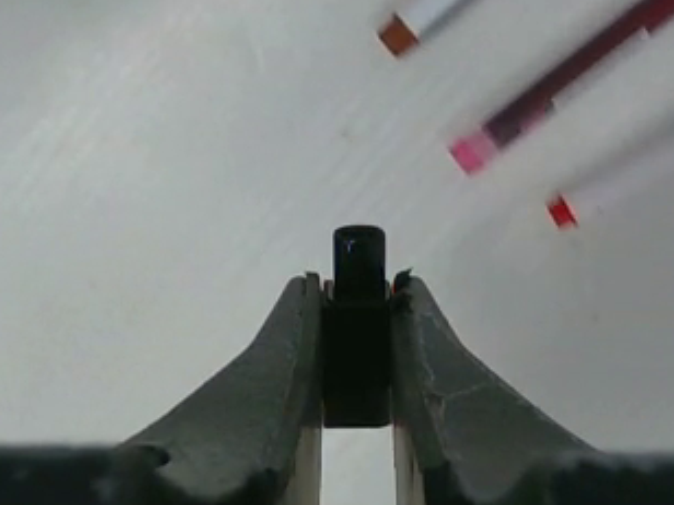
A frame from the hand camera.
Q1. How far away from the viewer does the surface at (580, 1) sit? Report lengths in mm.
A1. 216 millimetres

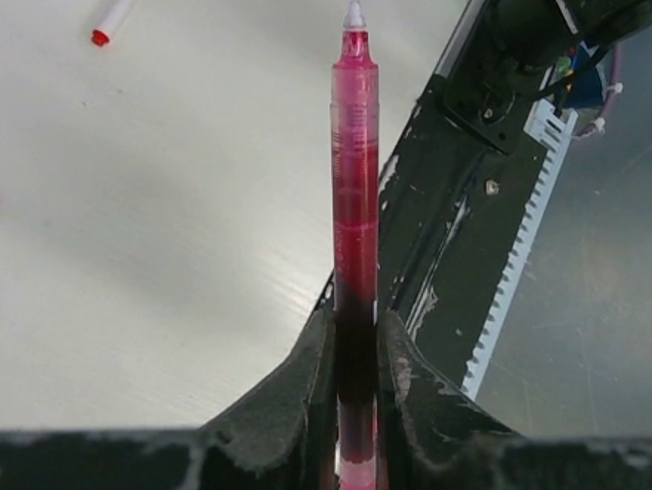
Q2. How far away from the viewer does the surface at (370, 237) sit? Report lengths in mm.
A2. 121 millimetres

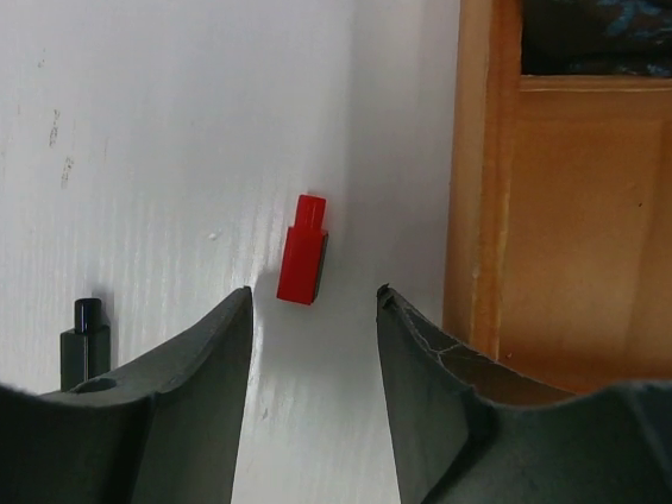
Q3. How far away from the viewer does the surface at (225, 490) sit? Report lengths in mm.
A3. 106 millimetres

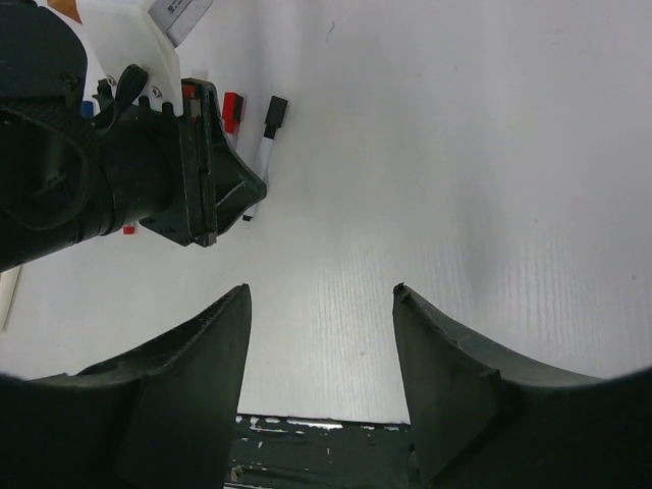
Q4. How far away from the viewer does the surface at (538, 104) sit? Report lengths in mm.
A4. 259 millimetres

